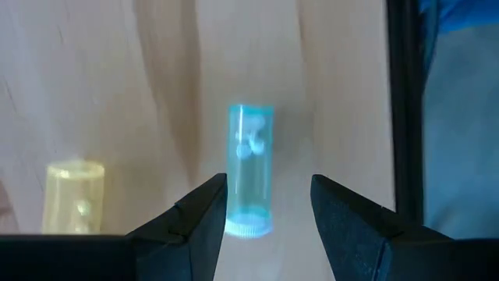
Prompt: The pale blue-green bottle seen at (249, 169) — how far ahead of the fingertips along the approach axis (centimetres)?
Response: 2.2 centimetres more.

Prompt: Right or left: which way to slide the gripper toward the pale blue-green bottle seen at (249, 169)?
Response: I'm going with left.

